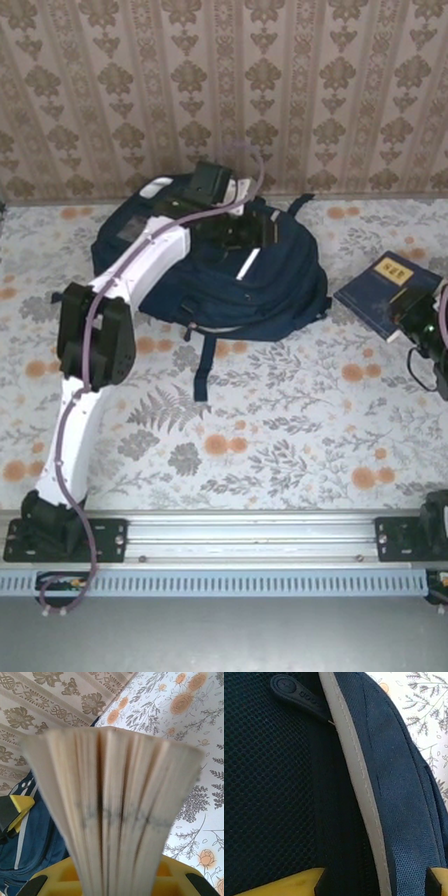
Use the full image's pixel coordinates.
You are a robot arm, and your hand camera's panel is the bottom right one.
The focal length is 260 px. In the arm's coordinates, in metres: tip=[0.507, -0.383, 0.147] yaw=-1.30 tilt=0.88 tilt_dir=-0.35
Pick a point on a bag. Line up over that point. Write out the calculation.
Bag: at (237, 791)
Where the gripper would land: (378, 880)
Gap right in the image ≈ -0.047 m
Gap up in the image ≈ 0.030 m
Image right, in the arm's axes = (cos(yaw), sin(yaw)) = (cos(-1.30), sin(-1.30)) = (0.267, -0.964)
Image up, in the arm's axes = (-sin(yaw), cos(yaw)) = (0.964, 0.267)
Move = gap right × image right + gap up × image up = -0.047 × (0.267, -0.964) + 0.030 × (0.964, 0.267) = (0.016, 0.053) m
New position = tip + move = (0.507, -0.383) + (0.016, 0.053) = (0.523, -0.330) m
Length of the move = √(0.016² + 0.053²) = 0.055 m
Lined up before moving (within 0.02 m)? 0.055 ≥ 0.02, so no
